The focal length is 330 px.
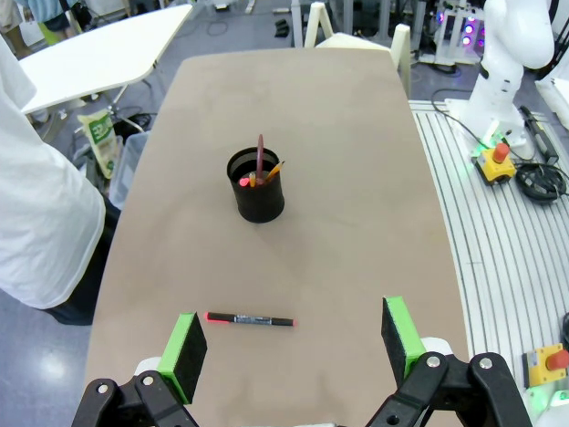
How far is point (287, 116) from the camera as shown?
0.71 metres

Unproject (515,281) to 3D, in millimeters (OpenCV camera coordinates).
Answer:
(506, 146, 589)

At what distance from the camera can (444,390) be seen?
0.09 m

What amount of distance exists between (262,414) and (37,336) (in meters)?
1.73

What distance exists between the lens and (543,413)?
409 mm

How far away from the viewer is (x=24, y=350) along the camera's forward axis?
52.73 inches

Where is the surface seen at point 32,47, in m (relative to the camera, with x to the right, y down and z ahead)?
(-3.794, -2.517, 3.455)

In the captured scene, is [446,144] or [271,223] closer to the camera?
[271,223]

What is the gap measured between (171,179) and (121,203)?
3.881 ft

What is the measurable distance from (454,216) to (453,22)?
2381mm

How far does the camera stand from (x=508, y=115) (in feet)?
2.35

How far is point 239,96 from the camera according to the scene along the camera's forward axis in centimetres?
76.1

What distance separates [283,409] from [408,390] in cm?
38.5

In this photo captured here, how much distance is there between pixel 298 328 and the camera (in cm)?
45.9

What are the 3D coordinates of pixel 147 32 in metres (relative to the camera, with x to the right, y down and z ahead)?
(-0.531, -0.702, 1.071)

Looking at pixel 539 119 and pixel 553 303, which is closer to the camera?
pixel 553 303

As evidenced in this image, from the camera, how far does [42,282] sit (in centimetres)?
57.3

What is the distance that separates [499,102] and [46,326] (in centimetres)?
220.3

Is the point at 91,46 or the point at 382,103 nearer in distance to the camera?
the point at 382,103

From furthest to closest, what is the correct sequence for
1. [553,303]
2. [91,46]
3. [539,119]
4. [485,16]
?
[91,46] → [539,119] → [485,16] → [553,303]

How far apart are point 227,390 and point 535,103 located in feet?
9.93

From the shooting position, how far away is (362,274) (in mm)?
498

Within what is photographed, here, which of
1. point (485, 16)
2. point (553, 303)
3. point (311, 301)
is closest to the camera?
point (311, 301)
